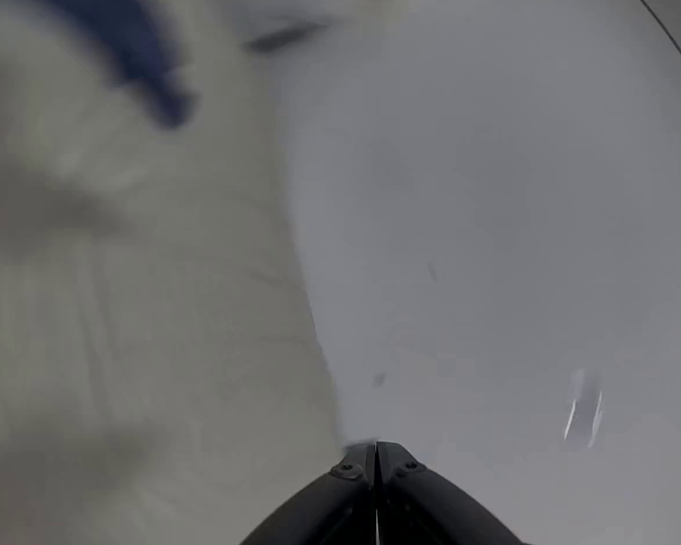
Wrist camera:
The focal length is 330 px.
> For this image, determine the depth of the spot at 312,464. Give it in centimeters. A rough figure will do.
Around 83cm.
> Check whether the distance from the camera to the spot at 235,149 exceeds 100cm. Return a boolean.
False
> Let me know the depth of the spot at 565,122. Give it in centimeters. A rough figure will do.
Around 110cm.
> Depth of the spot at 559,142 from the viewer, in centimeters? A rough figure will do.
Around 110cm.
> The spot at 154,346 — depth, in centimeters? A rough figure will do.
Around 36cm.
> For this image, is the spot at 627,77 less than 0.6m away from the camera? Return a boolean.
False
